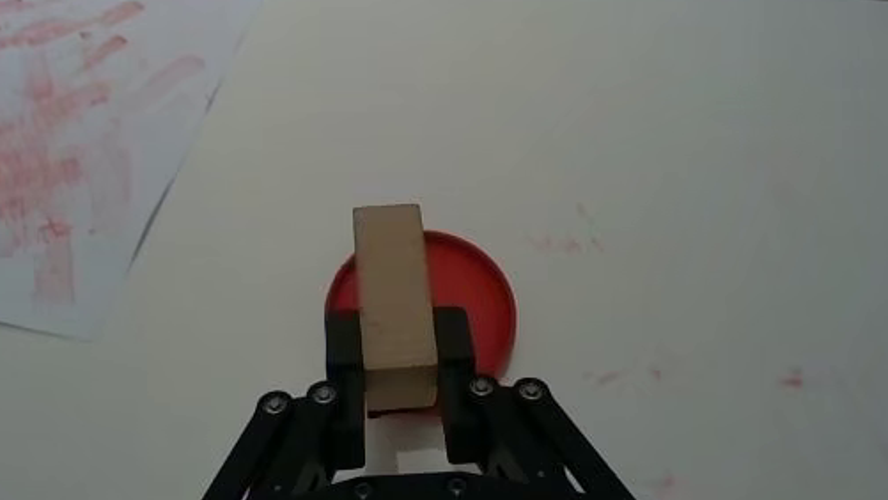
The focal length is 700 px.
Input: How wide is the stamp at pixel (394, 300) from the gripper's point of view, in inches?
Output: 0.7 inches
Input: longest dimension the stamp at pixel (394, 300)
Measure in inches.
Output: 2.0 inches
